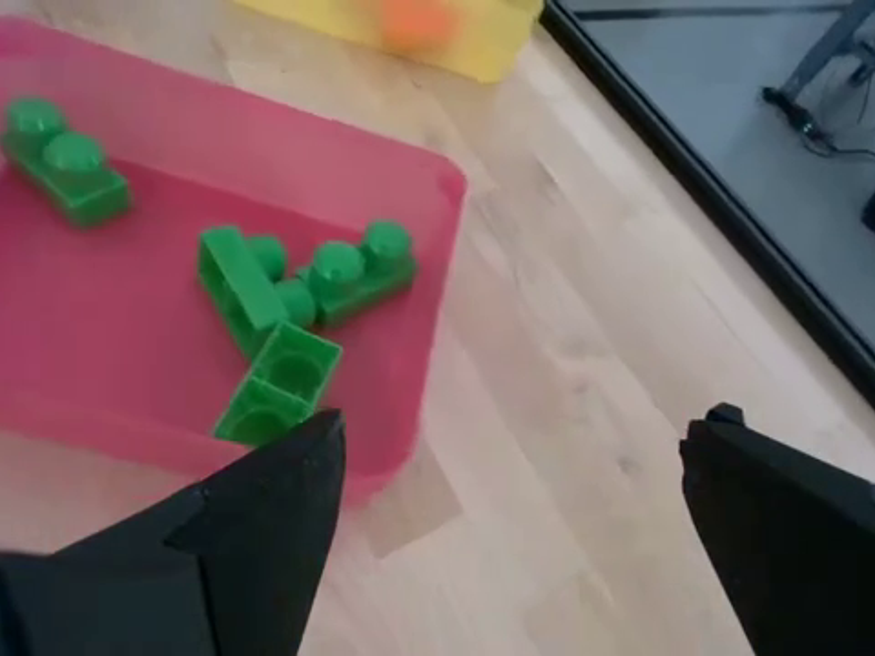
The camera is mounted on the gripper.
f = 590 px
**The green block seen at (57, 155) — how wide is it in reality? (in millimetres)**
37 millimeters

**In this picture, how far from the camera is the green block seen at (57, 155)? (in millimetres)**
284 millimeters

